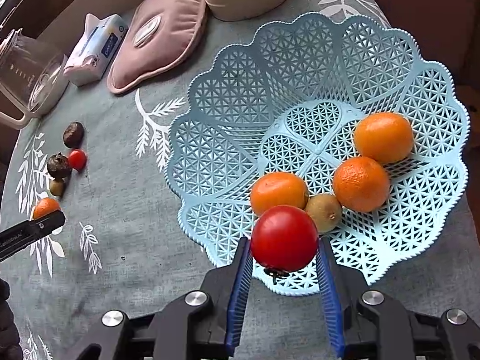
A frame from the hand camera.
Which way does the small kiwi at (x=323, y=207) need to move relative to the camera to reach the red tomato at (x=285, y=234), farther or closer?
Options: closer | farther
closer
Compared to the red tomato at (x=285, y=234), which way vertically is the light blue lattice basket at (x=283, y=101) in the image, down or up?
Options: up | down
up
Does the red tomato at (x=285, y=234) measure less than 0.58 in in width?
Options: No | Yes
No
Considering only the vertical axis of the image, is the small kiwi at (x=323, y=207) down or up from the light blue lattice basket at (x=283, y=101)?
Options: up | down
down
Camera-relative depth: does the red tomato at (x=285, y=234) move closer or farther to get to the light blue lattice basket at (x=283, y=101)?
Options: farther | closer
farther
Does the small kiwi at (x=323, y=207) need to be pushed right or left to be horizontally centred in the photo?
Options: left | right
left
